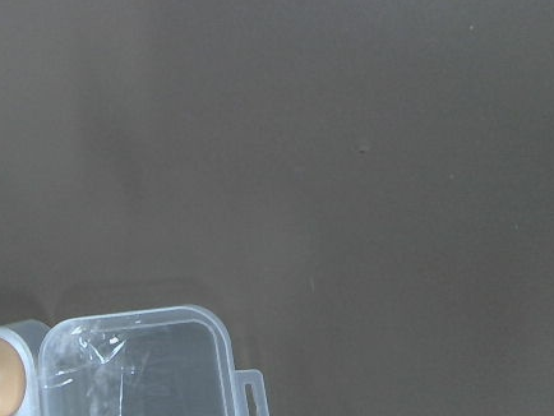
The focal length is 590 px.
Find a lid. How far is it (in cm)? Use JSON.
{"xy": [134, 383], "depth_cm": 32.4}
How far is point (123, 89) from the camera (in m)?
0.35
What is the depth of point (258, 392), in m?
0.28
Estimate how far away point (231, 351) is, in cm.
30.0
